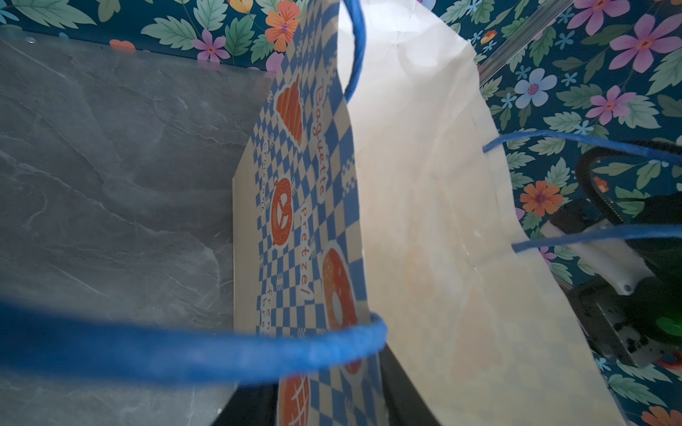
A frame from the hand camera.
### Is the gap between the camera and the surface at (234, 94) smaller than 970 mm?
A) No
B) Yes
B) Yes

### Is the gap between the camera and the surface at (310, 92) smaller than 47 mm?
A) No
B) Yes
A) No

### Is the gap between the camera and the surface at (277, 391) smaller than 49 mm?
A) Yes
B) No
B) No

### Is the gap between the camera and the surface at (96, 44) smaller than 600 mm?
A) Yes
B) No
A) Yes

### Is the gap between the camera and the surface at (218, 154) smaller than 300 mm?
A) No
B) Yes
A) No

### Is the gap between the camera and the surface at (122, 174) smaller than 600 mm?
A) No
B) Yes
B) Yes

